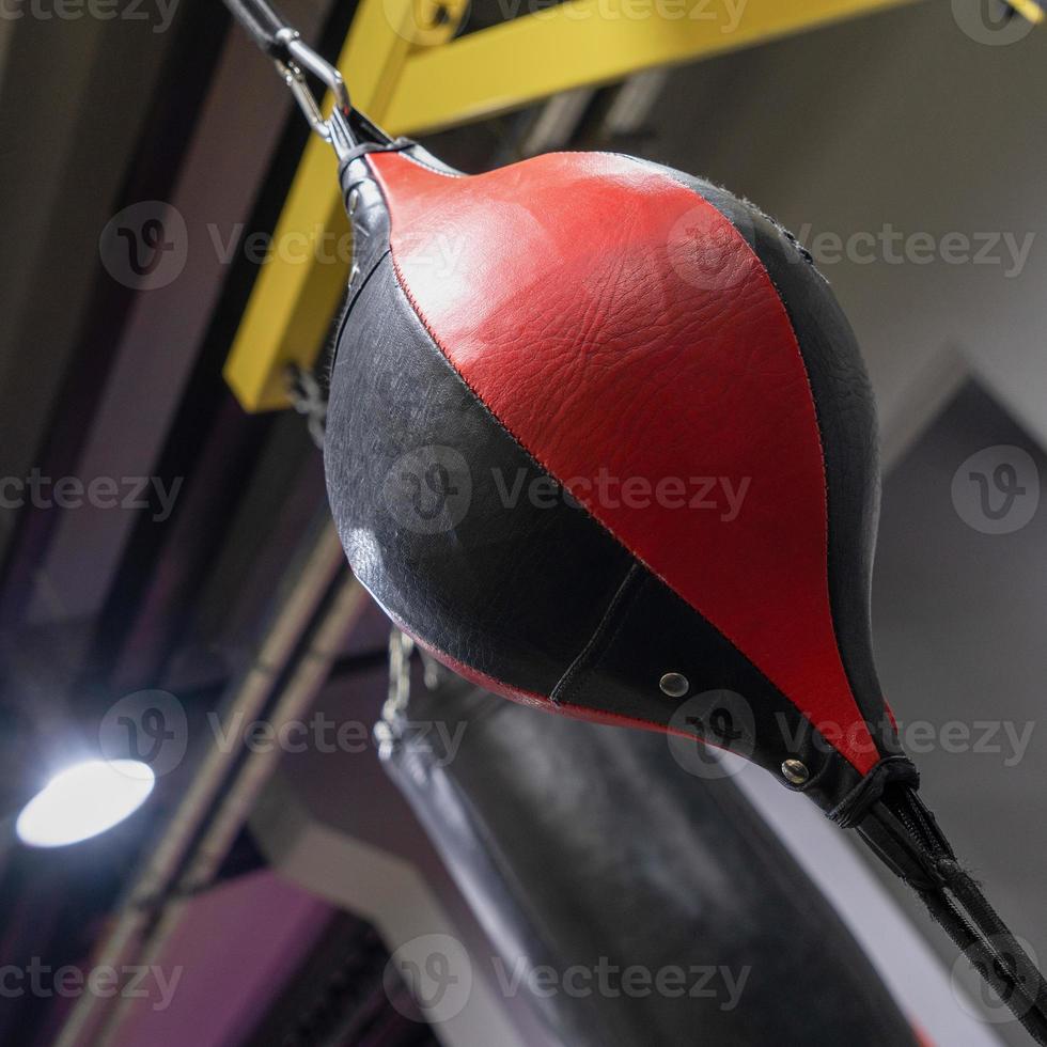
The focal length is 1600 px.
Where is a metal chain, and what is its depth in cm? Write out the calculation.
Position in the image: (309, 401)
Edges: (296, 364), (323, 448)
Size in the image = √((323 - 296)² + (448 - 364)²) = 88 px
Real size ≈ 5.9 cm
Depth = focal length × real size / size in the image = 1600 × 5.9 / 88 = 107.3 cm
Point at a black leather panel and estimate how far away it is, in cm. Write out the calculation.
Position in the image: (839, 437)
Edges: (753, 206), (899, 749)
Size in the image = √((899 - 753)² + (749 - 206)²) = 562 px
Real size ≈ 19.4 cm
Depth = focal length × real size / size in the image = 1600 × 19.4 / 562 = 55.2 cm
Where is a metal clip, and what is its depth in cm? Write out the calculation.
Position in the image: (306, 95)
Edges: (282, 29), (347, 151)
Size in the image = √((347 - 282)² + (151 - 29)²) = 138 px
Real size ≈ 5.8 cm
Depth = focal length × real size / size in the image = 1600 × 5.8 / 138 = 67.2 cm
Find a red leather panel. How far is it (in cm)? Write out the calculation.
Position in the image: (644, 388)
Edges: (396, 153), (875, 760)
Size in the image = √((875 - 396)² + (760 - 153)²) = 773 px
Real size ≈ 25.9 cm
Depth = focal length × real size / size in the image = 1600 × 25.9 / 773 = 53.6 cm
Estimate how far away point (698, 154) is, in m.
1.41
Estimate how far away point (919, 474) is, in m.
1.39
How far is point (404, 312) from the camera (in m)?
0.57
